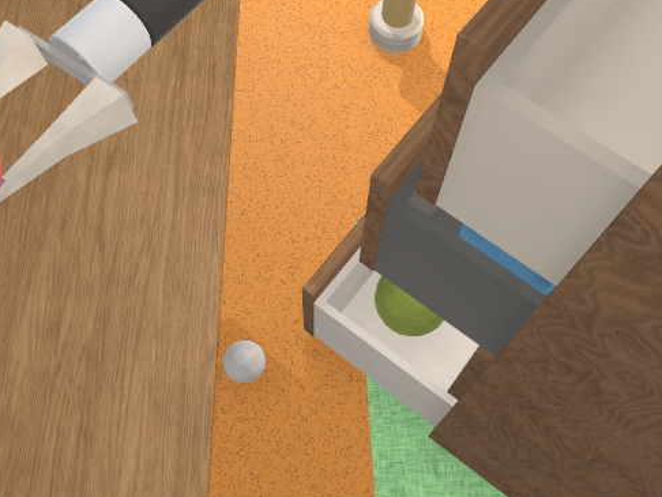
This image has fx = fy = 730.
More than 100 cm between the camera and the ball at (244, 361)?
no
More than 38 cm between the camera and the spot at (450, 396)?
yes
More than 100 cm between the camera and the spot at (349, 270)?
no
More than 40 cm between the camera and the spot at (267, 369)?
yes
